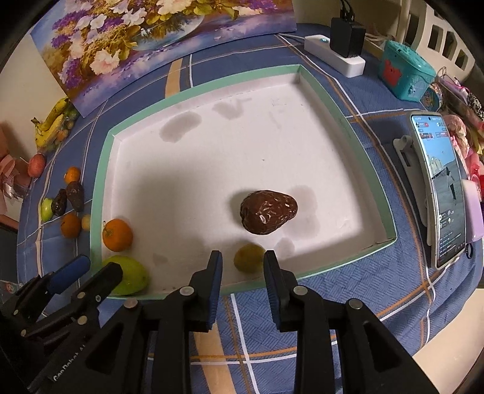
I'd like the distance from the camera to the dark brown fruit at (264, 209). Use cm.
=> 13.3
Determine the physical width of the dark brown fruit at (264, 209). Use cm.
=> 4.2
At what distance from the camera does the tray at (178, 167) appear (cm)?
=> 19.4
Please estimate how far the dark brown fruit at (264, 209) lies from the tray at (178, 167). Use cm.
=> 11.5
